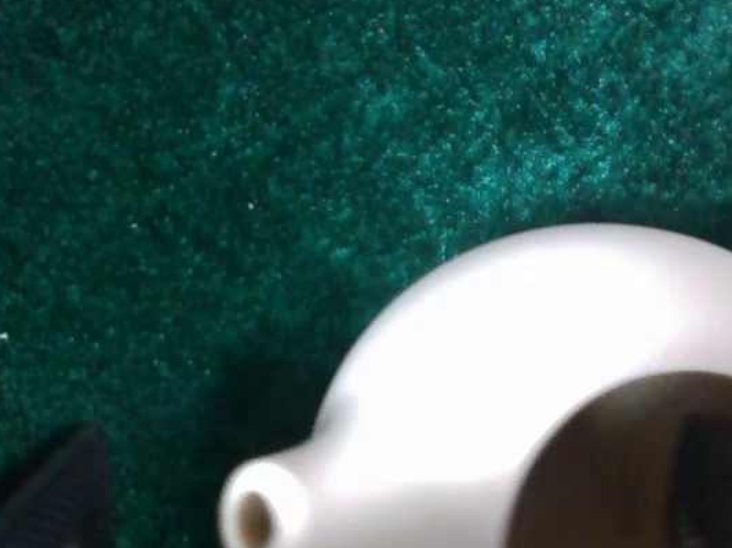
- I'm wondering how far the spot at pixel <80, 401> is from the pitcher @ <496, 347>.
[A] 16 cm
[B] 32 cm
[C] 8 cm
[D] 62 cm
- C
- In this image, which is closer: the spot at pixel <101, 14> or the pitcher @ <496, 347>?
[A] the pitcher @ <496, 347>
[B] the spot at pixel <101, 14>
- A
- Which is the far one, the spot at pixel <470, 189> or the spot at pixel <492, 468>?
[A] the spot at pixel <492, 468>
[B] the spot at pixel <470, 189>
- B
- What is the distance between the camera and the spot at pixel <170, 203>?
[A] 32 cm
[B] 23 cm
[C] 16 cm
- C
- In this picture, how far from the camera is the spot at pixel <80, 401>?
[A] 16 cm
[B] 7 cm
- A
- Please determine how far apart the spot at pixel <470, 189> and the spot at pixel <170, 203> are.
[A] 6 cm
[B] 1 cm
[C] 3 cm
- A
